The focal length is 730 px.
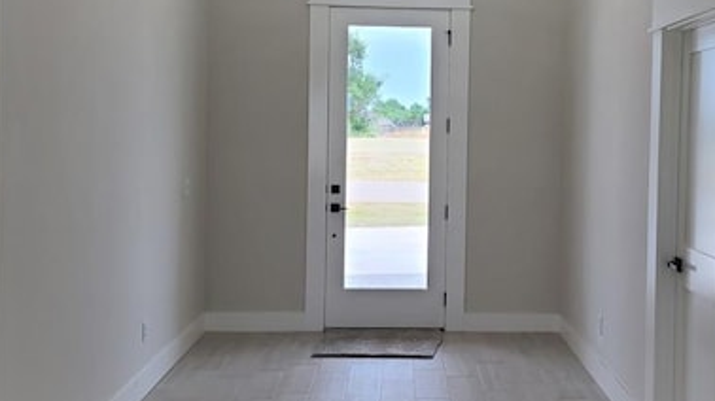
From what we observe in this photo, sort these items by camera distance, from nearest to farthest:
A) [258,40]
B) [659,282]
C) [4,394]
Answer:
[4,394] < [659,282] < [258,40]

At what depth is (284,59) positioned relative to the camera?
5.61 m

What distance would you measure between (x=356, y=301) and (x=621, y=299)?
2.30m

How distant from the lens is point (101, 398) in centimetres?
377

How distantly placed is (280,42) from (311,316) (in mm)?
2122

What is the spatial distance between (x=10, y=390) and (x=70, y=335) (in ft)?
1.72

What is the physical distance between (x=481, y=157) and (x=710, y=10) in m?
2.98

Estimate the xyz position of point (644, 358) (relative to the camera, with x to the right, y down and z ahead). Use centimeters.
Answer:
(146, 80, 363)

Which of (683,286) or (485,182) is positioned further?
(485,182)

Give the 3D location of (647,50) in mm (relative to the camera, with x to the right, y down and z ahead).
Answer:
(1473, -761, 3520)

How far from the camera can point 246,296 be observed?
578 cm

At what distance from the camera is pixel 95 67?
11.7 feet

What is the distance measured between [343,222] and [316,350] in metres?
0.99

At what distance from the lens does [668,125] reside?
10.9 feet

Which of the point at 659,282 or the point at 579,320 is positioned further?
the point at 579,320

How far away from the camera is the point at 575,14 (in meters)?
5.13

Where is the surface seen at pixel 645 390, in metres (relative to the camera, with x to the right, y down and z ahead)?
(1.44, 0.95, 3.57)

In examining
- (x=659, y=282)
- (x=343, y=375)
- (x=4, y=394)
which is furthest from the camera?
(x=343, y=375)

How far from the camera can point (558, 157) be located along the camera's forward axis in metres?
5.55

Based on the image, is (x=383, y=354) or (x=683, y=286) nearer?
(x=683, y=286)

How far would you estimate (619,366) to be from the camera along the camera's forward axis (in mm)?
4051

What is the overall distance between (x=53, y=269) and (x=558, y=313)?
3.76 m

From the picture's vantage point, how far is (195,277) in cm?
550
